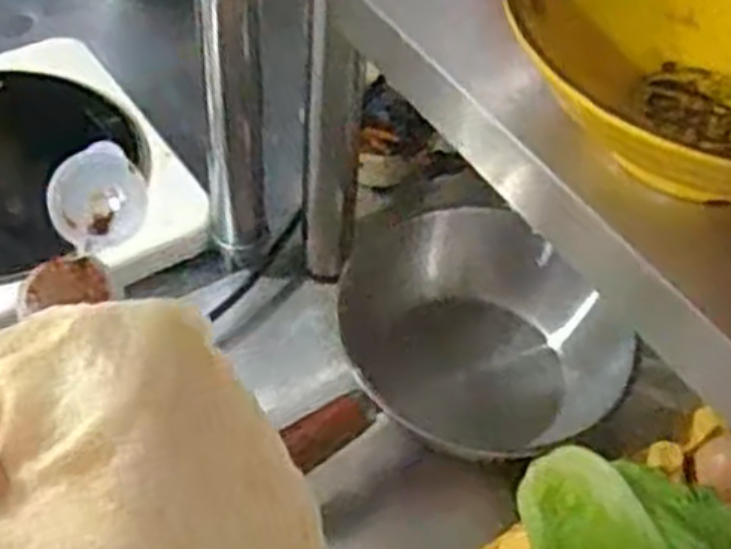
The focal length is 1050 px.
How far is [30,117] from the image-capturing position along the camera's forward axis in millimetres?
763

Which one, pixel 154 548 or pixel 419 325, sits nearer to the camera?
pixel 154 548

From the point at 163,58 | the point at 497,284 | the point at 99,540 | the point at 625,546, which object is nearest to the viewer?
the point at 99,540

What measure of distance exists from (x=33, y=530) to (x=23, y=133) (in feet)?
1.685

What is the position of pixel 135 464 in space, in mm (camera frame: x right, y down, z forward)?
(-66, 54, 306)

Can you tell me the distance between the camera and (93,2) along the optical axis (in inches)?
37.62

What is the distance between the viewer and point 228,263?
2.379 feet

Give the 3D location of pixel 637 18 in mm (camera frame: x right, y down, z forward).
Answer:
(129, -121, 486)

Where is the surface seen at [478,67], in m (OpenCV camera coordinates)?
(0.069, -0.126, 0.630)

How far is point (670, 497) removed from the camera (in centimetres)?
55.0

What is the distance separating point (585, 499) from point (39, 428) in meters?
0.316

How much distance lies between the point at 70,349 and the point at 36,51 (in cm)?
55.2

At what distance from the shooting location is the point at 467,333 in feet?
2.326

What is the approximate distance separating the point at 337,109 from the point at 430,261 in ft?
0.402

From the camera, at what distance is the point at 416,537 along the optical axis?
65.6 centimetres

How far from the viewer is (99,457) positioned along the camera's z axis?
302 millimetres

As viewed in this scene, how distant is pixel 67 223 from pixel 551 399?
33.2 cm

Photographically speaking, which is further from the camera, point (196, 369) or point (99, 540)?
point (196, 369)

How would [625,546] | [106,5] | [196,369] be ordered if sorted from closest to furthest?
[196,369] → [625,546] → [106,5]

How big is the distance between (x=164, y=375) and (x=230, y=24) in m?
0.316

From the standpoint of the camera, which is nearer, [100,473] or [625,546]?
[100,473]

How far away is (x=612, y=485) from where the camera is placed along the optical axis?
0.532 m

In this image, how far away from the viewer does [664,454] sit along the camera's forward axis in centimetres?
62.8
